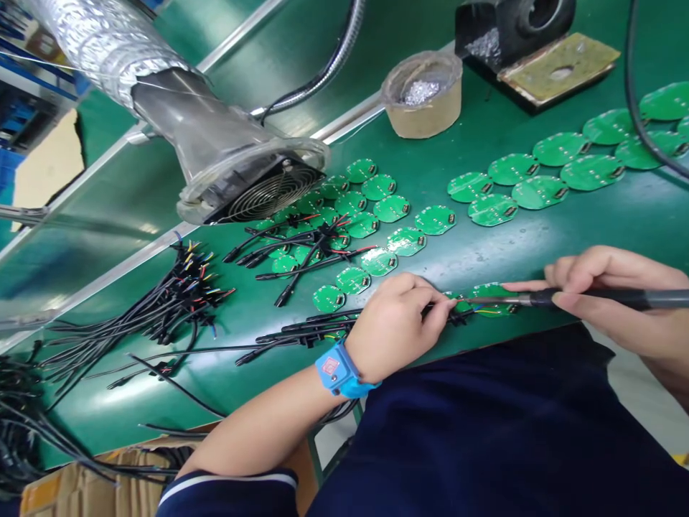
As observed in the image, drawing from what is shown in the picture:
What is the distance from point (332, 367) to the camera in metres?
0.18

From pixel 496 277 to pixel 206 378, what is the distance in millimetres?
454

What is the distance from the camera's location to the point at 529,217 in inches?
8.15

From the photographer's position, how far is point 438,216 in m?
0.24

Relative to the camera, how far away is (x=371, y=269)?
0.27 m

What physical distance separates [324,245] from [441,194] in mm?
158

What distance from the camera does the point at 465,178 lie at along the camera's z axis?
239 millimetres

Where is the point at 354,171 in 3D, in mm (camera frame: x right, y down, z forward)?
(16, -155, 307)

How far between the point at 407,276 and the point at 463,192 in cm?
14.1

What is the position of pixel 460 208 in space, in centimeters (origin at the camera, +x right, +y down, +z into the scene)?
(12.7, -7.2, 23.7)

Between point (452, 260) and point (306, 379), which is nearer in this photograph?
point (306, 379)

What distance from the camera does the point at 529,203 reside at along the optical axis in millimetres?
205

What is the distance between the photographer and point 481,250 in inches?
8.72

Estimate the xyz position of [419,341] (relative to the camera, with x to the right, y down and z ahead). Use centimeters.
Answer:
(6.1, 8.9, 17.3)

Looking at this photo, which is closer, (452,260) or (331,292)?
(452,260)

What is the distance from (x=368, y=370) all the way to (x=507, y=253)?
0.19 meters

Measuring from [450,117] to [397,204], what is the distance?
13.9 cm

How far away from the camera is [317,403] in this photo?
7.51 inches

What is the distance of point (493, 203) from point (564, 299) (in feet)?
0.46

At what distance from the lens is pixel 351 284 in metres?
0.28
